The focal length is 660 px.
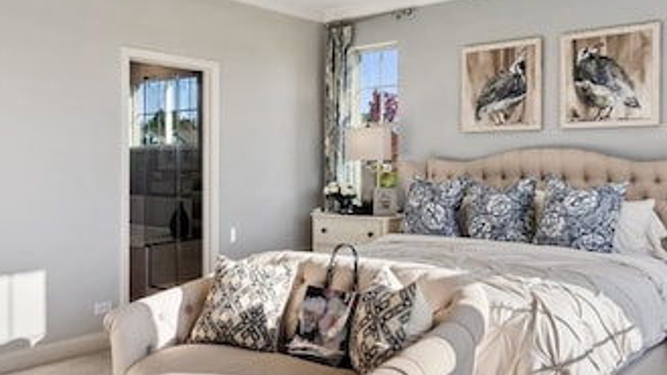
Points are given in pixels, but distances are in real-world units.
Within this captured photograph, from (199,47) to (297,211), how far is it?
1.67 m

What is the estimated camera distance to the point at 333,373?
8.38ft

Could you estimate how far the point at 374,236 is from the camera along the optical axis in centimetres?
511

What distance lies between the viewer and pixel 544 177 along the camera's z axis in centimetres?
452

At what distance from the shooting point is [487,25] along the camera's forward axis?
195 inches

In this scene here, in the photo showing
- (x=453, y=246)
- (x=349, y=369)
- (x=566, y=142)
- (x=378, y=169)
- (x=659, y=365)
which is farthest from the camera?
(x=378, y=169)

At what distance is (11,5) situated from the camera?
409 cm

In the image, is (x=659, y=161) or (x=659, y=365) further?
(x=659, y=161)

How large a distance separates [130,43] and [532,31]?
2851mm

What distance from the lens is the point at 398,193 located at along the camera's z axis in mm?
5462

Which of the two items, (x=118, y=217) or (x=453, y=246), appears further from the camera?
(x=118, y=217)

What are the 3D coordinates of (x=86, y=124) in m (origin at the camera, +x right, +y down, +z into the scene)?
(-1.60, -0.41, 4.46)

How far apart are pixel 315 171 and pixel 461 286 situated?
11.5ft

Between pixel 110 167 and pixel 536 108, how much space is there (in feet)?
9.89

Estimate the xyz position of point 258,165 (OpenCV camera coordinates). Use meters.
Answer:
(-0.61, -0.19, 5.56)

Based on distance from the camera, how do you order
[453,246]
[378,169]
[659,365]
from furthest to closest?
[378,169] > [453,246] > [659,365]

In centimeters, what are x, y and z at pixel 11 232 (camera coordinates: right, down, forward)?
(-192, 27, 414)

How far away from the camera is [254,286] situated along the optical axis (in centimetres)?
300

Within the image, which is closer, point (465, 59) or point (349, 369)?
point (349, 369)

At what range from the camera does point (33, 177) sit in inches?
166

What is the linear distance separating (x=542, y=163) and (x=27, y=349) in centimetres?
357

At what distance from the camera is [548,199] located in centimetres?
398

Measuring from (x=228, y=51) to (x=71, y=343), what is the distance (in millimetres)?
2400
